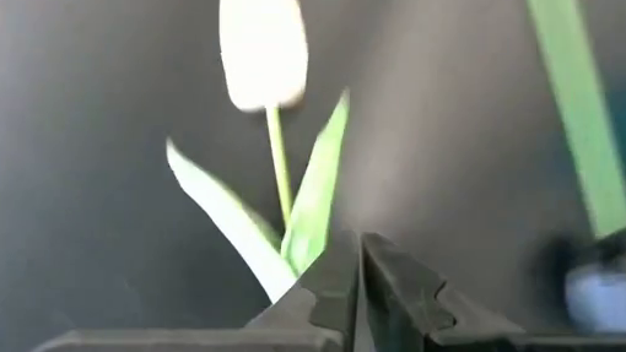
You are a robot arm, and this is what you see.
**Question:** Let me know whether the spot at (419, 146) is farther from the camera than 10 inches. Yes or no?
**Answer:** no

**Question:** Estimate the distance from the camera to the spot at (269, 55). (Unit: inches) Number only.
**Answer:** 6.9

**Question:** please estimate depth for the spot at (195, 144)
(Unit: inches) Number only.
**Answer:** 6.7

